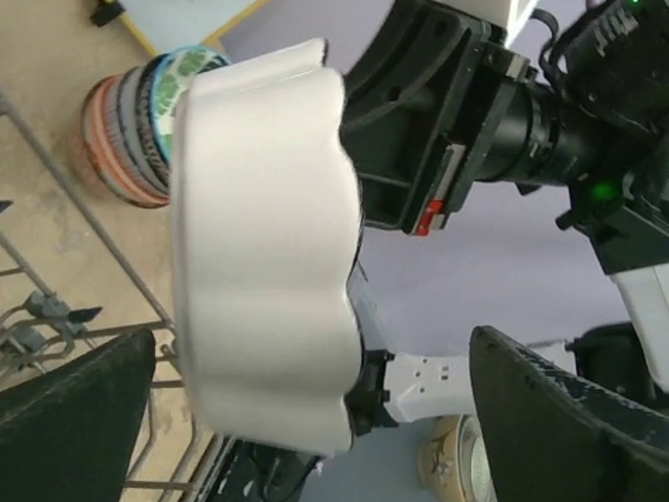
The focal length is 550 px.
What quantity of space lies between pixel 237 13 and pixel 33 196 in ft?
0.906

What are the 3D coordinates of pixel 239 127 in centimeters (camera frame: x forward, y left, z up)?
(13.7, 2.4, 3.1)

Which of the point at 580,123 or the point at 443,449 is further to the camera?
the point at 443,449

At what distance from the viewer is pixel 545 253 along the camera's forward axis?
2.634 feet

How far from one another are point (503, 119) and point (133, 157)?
0.282 meters

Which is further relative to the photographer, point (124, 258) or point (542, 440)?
point (124, 258)

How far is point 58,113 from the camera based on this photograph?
1.560 feet

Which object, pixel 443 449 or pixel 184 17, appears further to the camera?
pixel 443 449

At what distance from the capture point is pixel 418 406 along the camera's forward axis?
22.37 inches

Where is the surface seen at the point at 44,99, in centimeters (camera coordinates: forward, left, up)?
(46.5, 24.7, 12.9)

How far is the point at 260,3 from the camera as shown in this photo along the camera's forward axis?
56.7cm

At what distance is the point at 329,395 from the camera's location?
0.141 meters

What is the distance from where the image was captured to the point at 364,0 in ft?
2.167

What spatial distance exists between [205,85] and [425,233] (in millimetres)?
145

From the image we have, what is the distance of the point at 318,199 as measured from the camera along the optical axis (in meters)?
0.129

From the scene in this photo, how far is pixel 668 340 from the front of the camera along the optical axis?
39.7cm

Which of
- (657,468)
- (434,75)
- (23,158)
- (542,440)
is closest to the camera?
(657,468)

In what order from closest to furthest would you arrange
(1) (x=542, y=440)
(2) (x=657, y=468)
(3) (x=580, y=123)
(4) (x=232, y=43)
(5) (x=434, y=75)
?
(2) (x=657, y=468) < (1) (x=542, y=440) < (5) (x=434, y=75) < (3) (x=580, y=123) < (4) (x=232, y=43)

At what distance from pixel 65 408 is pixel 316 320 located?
0.187 feet

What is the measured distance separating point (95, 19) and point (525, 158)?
43.7cm

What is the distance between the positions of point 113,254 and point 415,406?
1.093 ft

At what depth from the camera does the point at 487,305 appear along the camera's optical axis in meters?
0.890

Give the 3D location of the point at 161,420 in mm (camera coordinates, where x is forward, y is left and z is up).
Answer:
(518, 162, -160)
